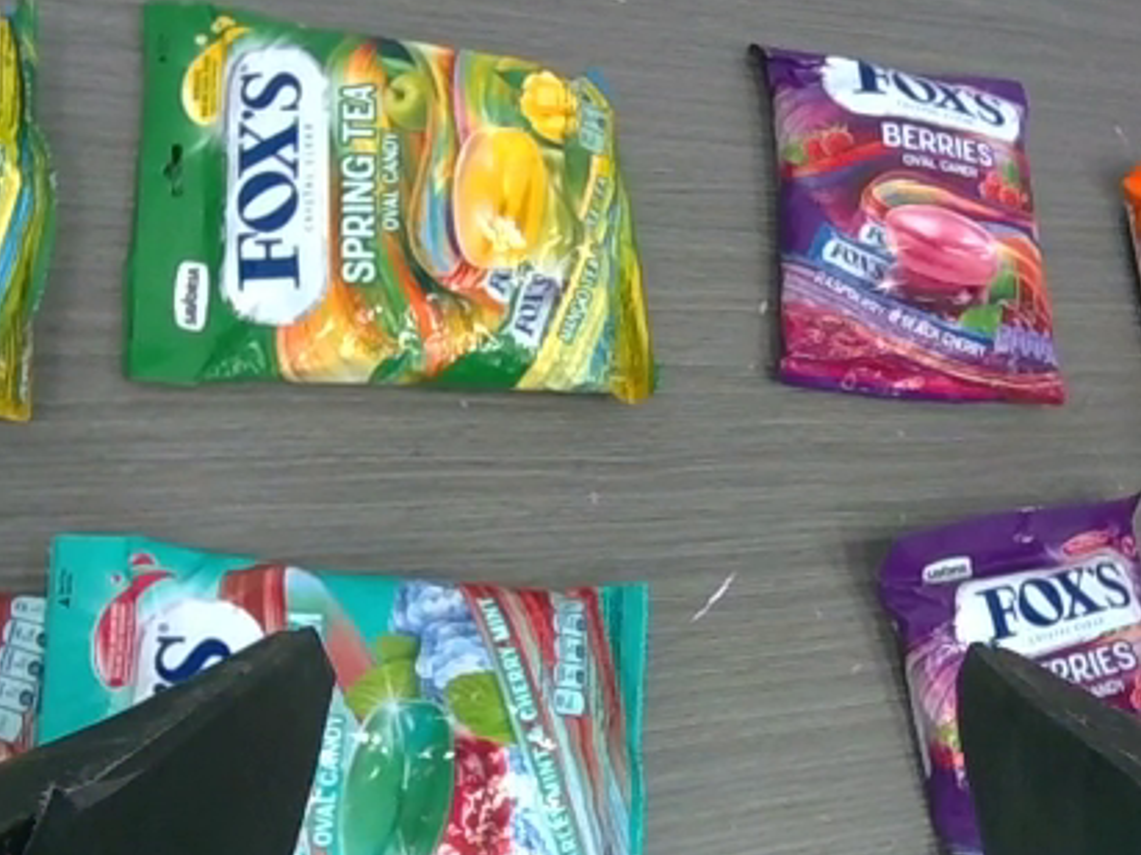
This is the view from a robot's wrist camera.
(1) Can you see whether the purple packet at (915, 294) or the green packet at (372, 211) is farther from the camera?
[A] the green packet [B] the purple packet
Solution: B
(2) Is the green packet at (372, 211) small enough across to fit a 10 cm opening?
[A] No [B] Yes
Solution: A
(3) The purple packet at (915, 294) from the green packet at (372, 211), distance?
[A] 21.1 cm [B] 65.4 cm [C] 37.2 cm
Solution: A
